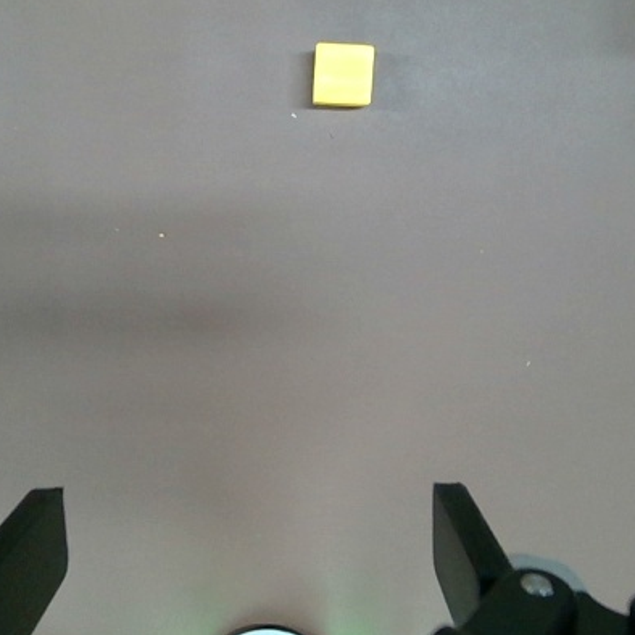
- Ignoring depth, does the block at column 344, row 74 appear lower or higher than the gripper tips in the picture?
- Higher
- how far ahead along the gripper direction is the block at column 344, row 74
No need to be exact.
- 39 cm
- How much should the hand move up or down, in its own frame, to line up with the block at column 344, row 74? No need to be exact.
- Up: 18 cm
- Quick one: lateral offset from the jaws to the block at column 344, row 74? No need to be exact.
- Right: 6 cm
